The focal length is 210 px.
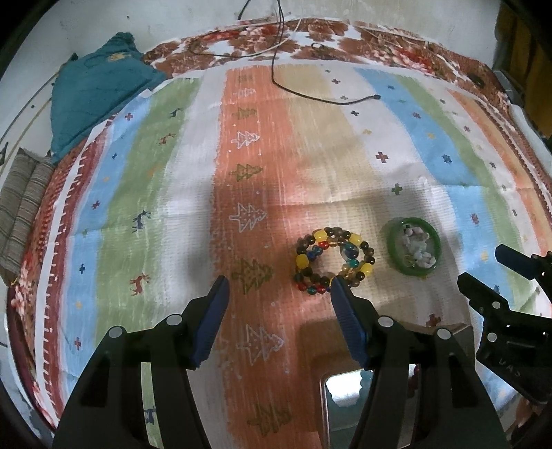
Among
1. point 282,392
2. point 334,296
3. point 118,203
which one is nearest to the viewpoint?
point 334,296

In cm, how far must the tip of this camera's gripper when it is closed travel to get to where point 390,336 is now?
7.9

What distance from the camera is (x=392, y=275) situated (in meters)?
0.203

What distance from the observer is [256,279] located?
0.204 m

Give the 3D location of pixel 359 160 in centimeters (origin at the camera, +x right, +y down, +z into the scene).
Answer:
(10.9, -9.2, 26.5)

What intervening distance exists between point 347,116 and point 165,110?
35.5cm

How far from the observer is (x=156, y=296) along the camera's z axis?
0.196 metres

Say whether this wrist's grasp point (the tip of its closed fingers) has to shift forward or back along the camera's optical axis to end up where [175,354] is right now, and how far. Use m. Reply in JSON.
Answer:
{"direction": "back", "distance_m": 0.074}

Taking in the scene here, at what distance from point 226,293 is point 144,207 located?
209 mm

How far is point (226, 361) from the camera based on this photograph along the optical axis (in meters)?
0.164

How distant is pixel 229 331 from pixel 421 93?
0.636 meters

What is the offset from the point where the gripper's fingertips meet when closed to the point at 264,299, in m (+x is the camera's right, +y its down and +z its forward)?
(-0.015, 0.033, 0.064)

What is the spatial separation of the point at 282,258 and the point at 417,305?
15.9 centimetres

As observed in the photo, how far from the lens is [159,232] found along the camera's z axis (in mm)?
226

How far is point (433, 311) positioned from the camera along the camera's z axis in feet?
0.587

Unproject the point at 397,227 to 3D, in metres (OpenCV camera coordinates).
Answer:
(0.140, -0.001, 0.225)

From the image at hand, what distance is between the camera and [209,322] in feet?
0.273

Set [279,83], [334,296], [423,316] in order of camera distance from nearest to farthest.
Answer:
1. [334,296]
2. [423,316]
3. [279,83]

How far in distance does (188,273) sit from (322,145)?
23.8 centimetres

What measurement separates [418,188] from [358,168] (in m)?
0.089

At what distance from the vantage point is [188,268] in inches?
8.18

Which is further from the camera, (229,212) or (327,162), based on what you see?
(327,162)

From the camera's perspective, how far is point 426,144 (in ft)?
0.923

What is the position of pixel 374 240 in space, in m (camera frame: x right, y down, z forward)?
(0.106, 0.014, 0.220)

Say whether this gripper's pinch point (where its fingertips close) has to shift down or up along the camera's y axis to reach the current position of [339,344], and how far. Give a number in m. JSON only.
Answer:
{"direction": "down", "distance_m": 0.076}

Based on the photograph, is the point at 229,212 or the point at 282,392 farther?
the point at 229,212

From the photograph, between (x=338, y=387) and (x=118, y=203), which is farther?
(x=118, y=203)
